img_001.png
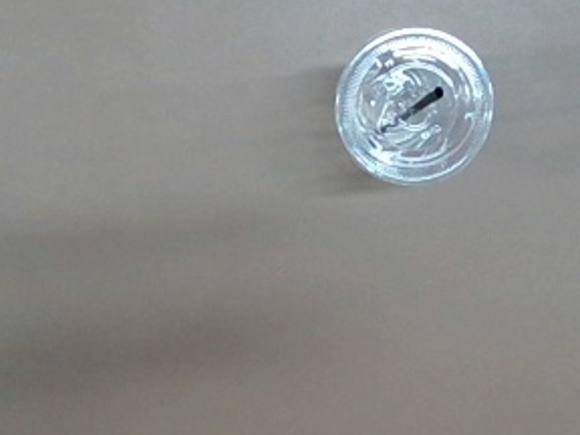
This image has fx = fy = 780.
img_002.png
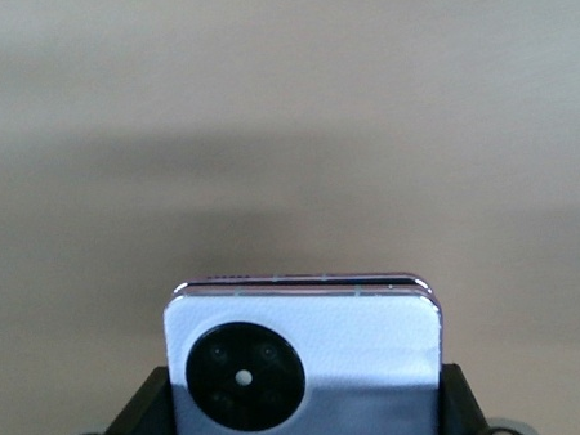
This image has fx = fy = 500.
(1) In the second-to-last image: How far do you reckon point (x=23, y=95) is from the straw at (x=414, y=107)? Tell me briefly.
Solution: It's about 33.1 centimeters.
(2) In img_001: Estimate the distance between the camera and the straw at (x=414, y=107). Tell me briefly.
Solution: It's roughly 47.9 centimeters from the lens.
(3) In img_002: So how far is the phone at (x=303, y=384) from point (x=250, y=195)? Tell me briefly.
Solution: Close to 22.5 centimeters.
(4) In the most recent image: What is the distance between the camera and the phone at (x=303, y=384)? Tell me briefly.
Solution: Estimated at 12.8 centimeters.
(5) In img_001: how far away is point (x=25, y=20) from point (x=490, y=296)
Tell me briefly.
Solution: About 43.8 centimeters, straight-line.
